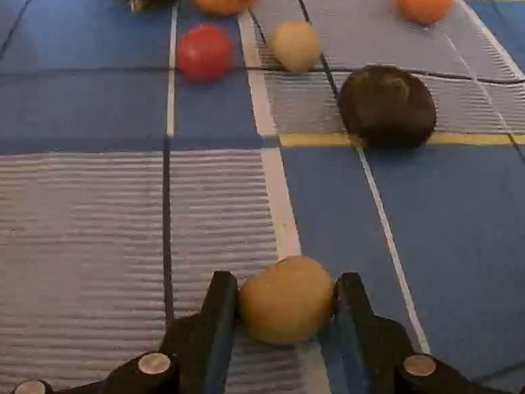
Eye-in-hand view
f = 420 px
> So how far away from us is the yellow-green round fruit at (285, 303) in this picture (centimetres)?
~10.4 cm
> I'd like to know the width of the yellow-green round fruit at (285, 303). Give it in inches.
~1.1 in
